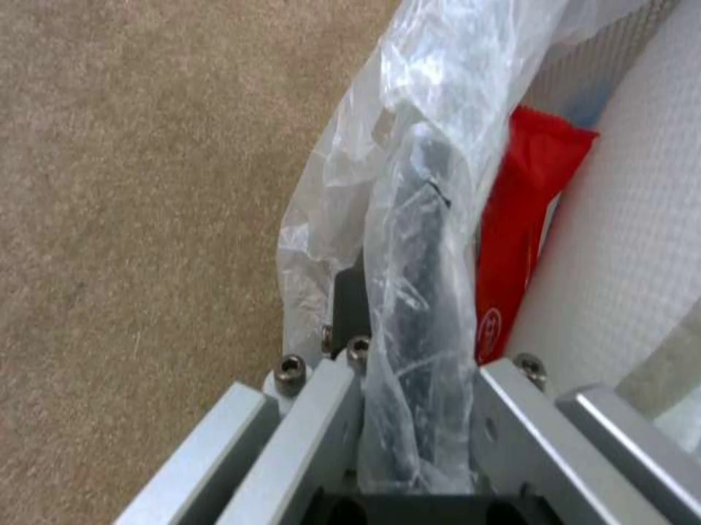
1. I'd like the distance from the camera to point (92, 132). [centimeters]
~31.4 centimeters
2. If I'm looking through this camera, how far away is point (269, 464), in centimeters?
~6.7 centimeters
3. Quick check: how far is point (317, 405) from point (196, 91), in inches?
~14.0 inches
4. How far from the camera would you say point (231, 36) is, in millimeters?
~401 millimeters
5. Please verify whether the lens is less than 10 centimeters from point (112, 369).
no
